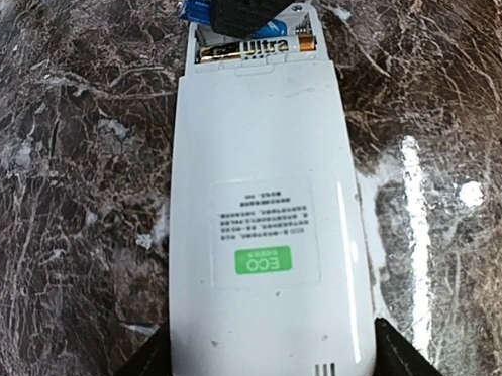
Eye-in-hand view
Moving straight along its axis, the tool tip reaches the level of the battery seen at (302, 43) after 6.4 centimeters.
The gripper's vertical error to the battery seen at (302, 43), expressed in its own frame, is 7.5 centimeters up.
The sideways correction needed to align the end effector with the battery seen at (302, 43) is 1.0 centimeters to the right.
